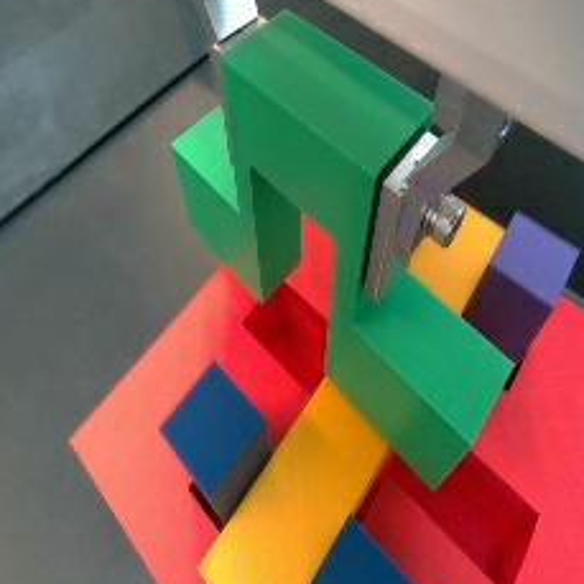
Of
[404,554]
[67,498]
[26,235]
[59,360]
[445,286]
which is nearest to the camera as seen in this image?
[404,554]

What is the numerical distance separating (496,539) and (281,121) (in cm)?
20.8

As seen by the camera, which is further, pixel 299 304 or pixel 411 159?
pixel 299 304

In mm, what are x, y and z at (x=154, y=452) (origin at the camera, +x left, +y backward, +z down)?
(71, -206, 62)

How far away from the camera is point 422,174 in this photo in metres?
0.102

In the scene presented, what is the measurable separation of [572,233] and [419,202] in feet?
0.791

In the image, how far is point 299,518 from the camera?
163mm

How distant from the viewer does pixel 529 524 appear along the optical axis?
19.2cm

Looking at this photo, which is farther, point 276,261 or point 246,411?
point 276,261

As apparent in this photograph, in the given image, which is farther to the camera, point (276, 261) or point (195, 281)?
point (195, 281)

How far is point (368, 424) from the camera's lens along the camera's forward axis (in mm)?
179

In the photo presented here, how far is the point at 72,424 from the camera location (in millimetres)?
270

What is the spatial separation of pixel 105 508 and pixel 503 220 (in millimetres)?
325

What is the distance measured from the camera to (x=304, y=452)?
0.174m

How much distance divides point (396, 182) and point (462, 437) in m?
0.068

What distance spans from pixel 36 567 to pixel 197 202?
0.189 metres

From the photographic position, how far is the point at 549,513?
0.604 ft

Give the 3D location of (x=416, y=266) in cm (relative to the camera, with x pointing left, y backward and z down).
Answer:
(-6.8, -21.5, -1.0)

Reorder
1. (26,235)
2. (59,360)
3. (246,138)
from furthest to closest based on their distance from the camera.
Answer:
(26,235) → (59,360) → (246,138)

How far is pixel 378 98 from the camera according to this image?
11.7 cm

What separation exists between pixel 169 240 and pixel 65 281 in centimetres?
8.7

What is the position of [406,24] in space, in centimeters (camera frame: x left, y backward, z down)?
(-2.2, -7.6, -3.9)

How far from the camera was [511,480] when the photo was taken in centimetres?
19.2
